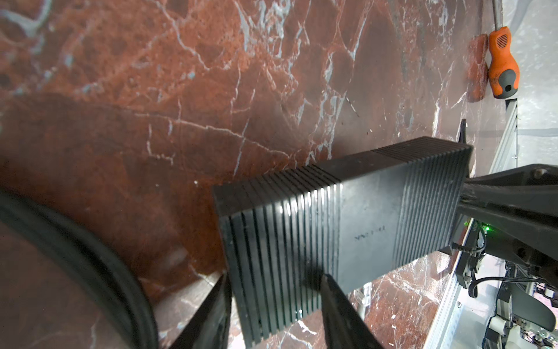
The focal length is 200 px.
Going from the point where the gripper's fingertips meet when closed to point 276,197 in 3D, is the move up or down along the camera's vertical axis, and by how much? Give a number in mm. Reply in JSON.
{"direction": "up", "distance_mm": 43}

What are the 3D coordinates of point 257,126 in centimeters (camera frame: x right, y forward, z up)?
(-1.1, 10.7, 2.4)

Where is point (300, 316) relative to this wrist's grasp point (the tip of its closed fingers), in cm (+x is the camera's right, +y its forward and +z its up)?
(1.2, 0.1, -1.4)

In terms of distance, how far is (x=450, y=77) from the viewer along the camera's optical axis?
0.786ft

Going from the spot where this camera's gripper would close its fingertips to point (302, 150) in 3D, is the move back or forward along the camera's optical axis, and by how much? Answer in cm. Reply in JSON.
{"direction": "forward", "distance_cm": 3.2}

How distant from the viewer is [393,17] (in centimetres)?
16.3

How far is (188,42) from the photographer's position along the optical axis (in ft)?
0.28

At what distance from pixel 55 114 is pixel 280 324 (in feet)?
0.38

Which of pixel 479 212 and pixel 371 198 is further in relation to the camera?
pixel 479 212

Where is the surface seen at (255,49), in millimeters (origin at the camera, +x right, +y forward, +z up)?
(-12, 101, 60)

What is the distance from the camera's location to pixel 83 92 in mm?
69

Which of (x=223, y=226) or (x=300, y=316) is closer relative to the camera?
(x=223, y=226)

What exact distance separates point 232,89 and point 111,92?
0.05m

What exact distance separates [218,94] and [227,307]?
8.9 cm

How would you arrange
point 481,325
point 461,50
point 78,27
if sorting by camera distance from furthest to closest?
point 481,325 → point 461,50 → point 78,27

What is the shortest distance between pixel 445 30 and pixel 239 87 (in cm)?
26.3

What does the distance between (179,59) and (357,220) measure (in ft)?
0.34

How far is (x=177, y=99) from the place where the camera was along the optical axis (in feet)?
0.28

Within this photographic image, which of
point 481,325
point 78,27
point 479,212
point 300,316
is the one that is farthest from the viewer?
point 481,325

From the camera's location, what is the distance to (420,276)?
26.4cm

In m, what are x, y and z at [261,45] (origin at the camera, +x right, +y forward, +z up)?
(-0.009, 0.102, 0.063)

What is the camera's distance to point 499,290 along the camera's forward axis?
633 millimetres

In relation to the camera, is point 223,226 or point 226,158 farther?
point 226,158

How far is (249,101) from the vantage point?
0.10m

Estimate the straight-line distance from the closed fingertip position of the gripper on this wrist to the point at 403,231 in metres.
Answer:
0.07

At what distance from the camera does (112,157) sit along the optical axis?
0.07 metres

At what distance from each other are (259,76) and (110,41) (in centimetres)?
6.1
